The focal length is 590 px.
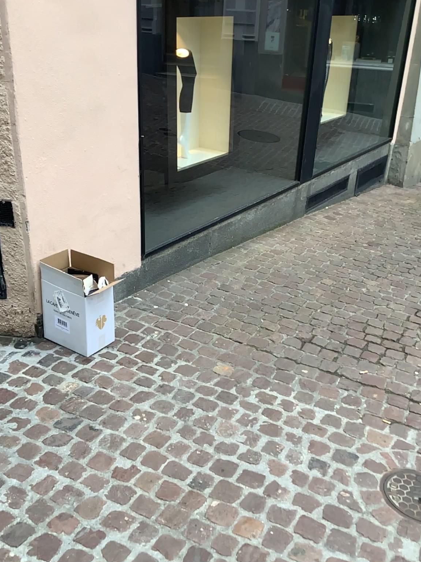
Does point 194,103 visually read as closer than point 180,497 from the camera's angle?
No

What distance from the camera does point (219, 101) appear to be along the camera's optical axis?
440cm

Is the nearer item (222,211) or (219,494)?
(219,494)

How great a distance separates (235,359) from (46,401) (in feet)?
3.15

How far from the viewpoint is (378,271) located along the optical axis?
171 inches

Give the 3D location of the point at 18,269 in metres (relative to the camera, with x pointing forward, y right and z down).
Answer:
(2.87, -0.94, -0.06)

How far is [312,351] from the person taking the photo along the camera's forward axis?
10.3 feet

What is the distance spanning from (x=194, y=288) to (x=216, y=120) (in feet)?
4.79

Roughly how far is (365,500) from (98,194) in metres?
1.96

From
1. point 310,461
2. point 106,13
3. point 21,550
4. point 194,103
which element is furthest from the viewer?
point 194,103

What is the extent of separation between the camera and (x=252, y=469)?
224cm

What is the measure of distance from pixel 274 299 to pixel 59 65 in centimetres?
185

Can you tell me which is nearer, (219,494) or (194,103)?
(219,494)

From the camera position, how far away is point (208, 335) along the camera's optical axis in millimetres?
3200

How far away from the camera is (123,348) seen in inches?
118

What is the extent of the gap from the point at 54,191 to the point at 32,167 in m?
0.19

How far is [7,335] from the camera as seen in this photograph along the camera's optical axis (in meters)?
3.03

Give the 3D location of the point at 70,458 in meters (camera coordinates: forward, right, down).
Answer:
(2.23, -0.53, 0.68)

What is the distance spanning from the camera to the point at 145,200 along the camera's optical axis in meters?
4.58

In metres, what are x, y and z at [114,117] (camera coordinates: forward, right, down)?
(3.00, -0.49, -0.83)

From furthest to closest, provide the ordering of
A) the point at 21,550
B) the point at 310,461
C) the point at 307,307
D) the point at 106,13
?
1. the point at 307,307
2. the point at 106,13
3. the point at 310,461
4. the point at 21,550

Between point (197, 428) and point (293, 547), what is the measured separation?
684 mm

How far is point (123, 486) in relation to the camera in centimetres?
212
